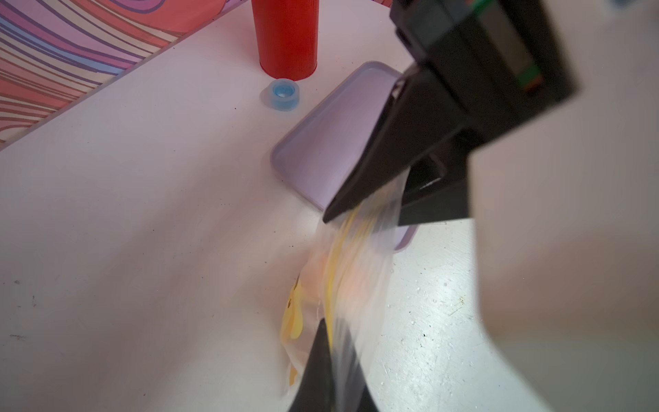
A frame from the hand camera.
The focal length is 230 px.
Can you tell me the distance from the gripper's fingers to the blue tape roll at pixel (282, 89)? 14.9 inches.
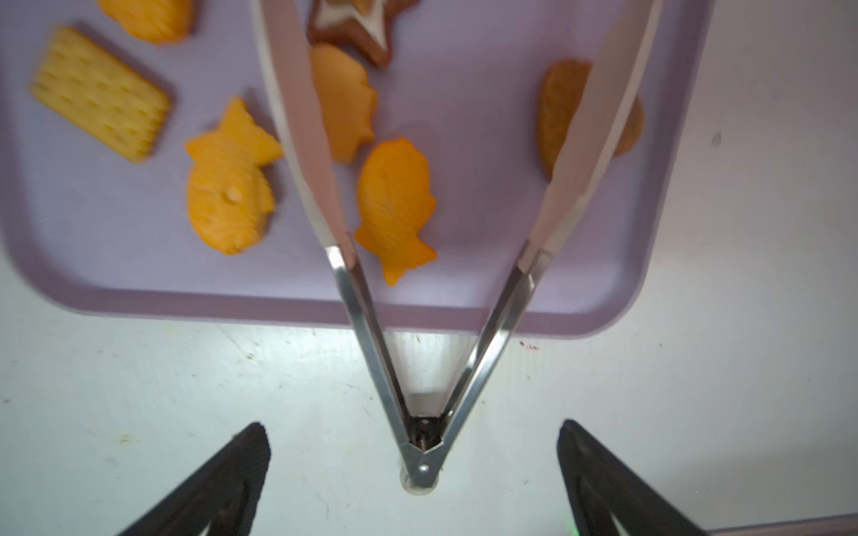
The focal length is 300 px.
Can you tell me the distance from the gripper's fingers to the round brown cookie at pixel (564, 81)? 6.0 inches.
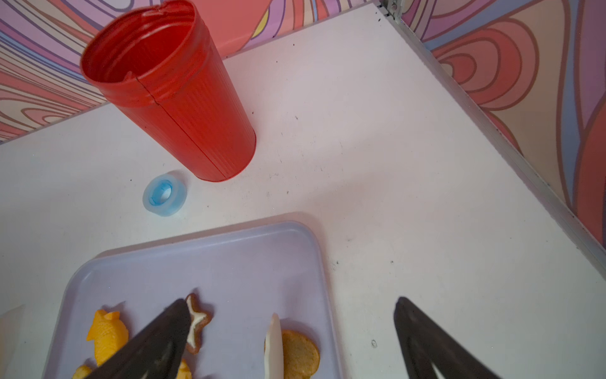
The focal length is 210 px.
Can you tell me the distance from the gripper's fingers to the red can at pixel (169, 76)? 7.3 inches.
